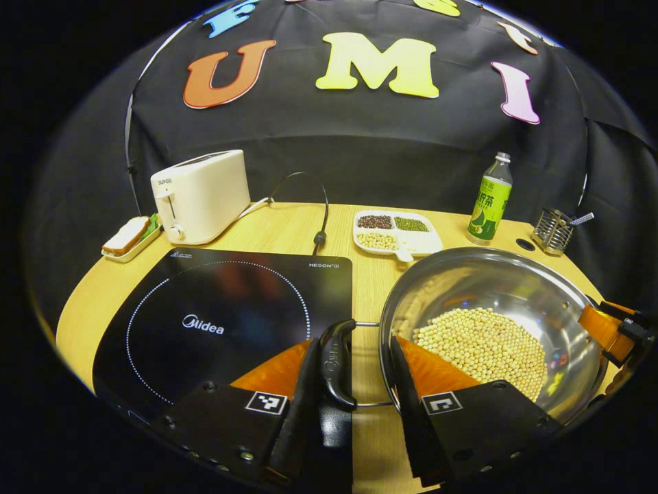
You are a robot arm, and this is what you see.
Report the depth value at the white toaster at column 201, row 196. About 0.307 meters.
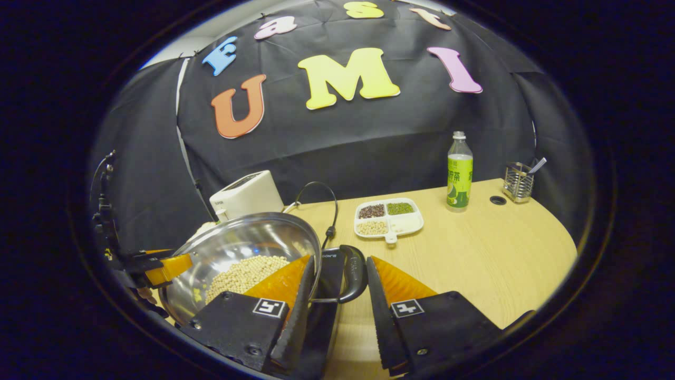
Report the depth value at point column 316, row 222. About 0.448 meters.
